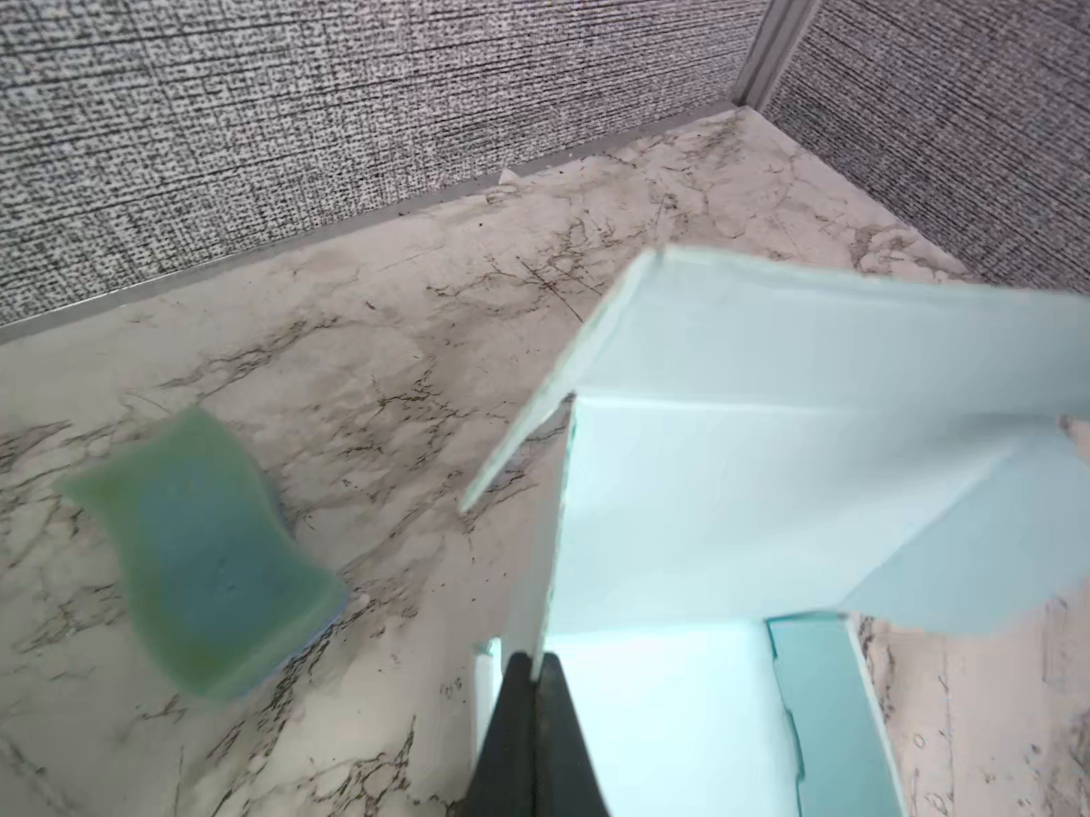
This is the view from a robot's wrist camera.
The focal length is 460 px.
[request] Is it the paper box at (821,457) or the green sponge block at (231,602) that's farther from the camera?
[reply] Looks like the green sponge block.
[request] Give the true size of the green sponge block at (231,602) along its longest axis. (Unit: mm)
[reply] About 110mm.
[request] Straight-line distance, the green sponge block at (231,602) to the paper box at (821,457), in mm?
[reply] The distance is about 208mm.
